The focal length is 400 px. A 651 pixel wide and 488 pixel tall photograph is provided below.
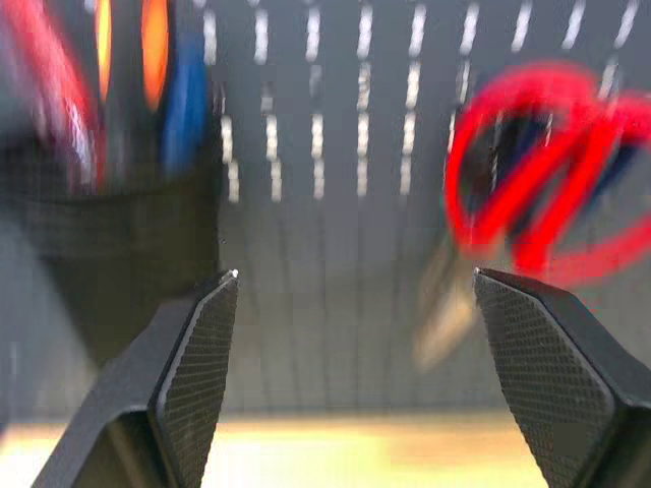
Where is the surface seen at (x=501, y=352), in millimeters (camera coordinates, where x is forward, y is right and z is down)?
(92, 41, 25)

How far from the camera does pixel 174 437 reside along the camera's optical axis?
6.2 centimetres

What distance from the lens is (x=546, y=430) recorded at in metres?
0.07

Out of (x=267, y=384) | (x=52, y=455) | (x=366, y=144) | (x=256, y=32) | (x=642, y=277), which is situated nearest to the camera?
(x=52, y=455)

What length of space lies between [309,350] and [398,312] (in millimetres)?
75

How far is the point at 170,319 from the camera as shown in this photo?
73 mm

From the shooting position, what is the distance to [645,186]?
0.663 feet

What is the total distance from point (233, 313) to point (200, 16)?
0.14m

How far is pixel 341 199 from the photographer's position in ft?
0.72

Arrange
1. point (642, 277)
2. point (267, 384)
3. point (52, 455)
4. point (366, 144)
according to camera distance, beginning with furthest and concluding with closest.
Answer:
point (267, 384) > point (642, 277) > point (366, 144) > point (52, 455)

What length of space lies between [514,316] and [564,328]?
0.02 meters

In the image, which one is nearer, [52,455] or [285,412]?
[52,455]

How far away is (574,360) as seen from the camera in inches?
2.60

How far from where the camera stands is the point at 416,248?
23.5 centimetres

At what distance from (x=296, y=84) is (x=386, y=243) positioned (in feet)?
0.33

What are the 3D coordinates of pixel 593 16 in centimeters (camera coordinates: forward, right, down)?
(16.7, 11.3, -9.7)

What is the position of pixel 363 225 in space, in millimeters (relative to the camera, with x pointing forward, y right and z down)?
(229, 22, -12)

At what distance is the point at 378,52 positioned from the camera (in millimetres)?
178

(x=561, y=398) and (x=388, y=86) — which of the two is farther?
(x=388, y=86)

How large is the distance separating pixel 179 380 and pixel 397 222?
0.577ft

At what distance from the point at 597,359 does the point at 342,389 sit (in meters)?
0.28

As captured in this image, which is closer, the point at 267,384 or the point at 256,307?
the point at 256,307

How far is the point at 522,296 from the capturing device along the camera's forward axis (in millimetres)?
82
